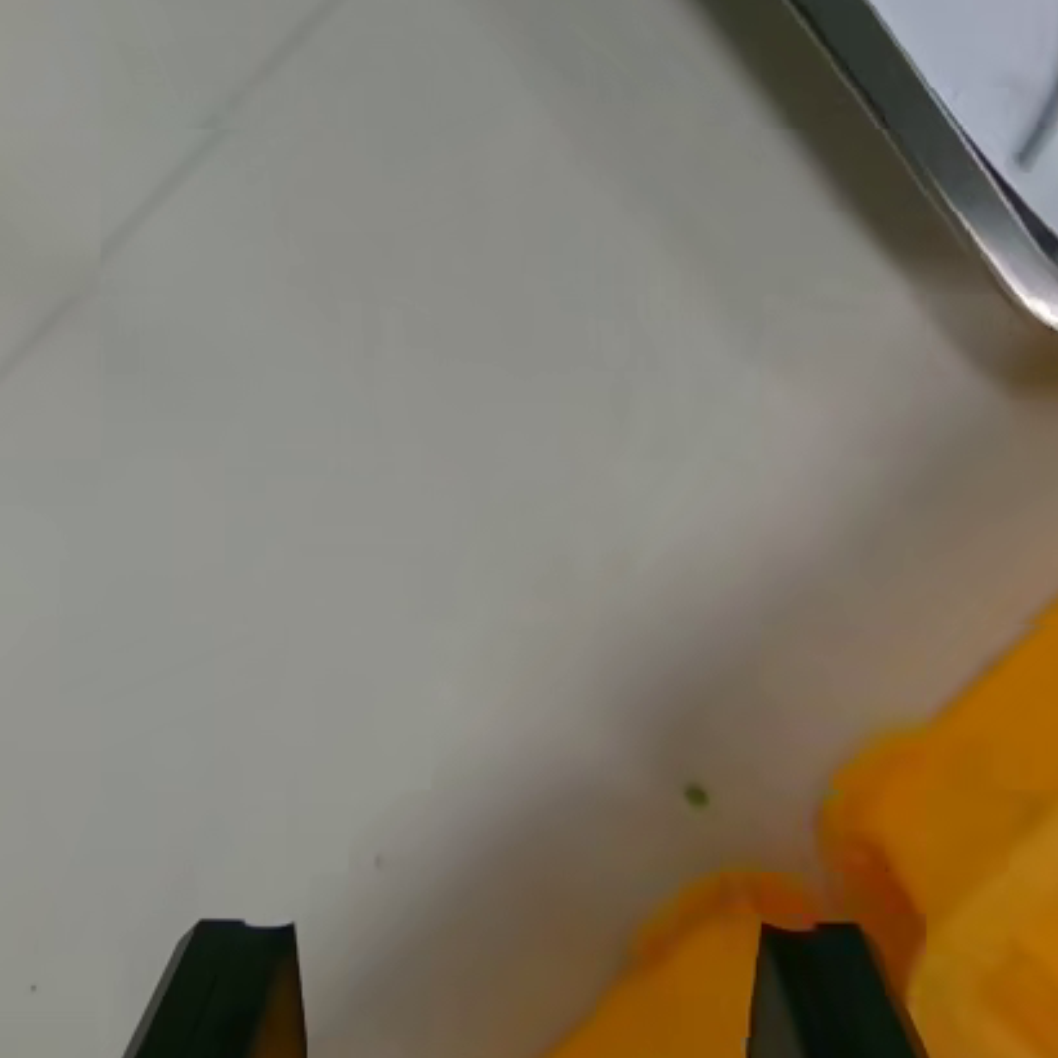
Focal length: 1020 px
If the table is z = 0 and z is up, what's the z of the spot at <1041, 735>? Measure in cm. 3.6 centimetres
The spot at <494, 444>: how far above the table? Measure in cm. 0.0 centimetres
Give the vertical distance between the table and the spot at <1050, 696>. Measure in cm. 2.6 centimetres
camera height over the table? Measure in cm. 22.6 centimetres
